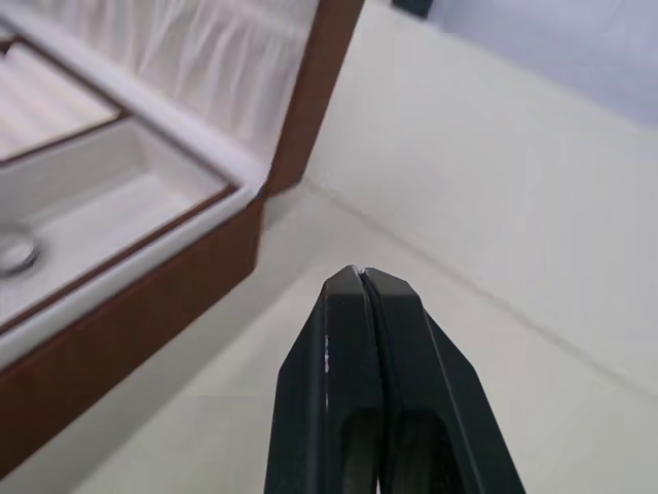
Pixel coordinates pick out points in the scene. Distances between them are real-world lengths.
The distance separating the spot at pixel (192, 325) and the spot at pixel (140, 186) is roughly 3.0 inches.
For the spot at pixel (192, 325) versus the spot at pixel (47, 343), the deeper object is the spot at pixel (192, 325).
Comparing how far the spot at pixel (214, 112) and the spot at pixel (46, 344) are from the camera, the farther is the spot at pixel (214, 112).
The estimated depth of the spot at pixel (85, 317) from the camera is 5.2 inches.
Looking through the camera, the spot at pixel (140, 186) is about 8.0 inches away.
